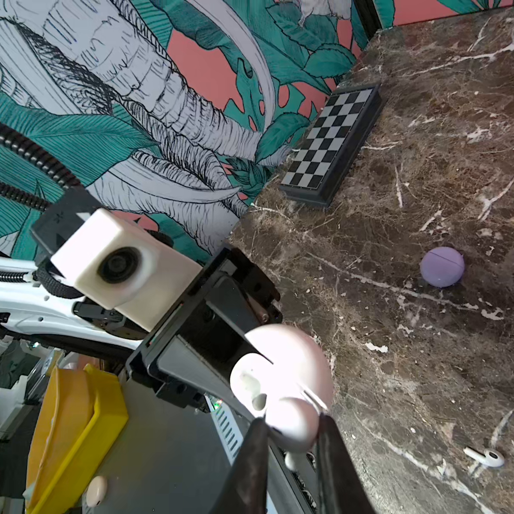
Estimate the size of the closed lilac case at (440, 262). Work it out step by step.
True size ≈ 4.9 cm
Opposite edges: (437, 247), (447, 287)
Apparent size = √((447 - 437)² + (287 - 247)²) = 41 px
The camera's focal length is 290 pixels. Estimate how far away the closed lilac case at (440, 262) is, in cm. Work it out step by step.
Depth = focal length × true size / apparent size = 290 × 4.9 / 41 = 34.7 cm
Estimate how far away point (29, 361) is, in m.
1.04
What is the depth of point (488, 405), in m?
0.29
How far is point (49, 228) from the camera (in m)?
0.13
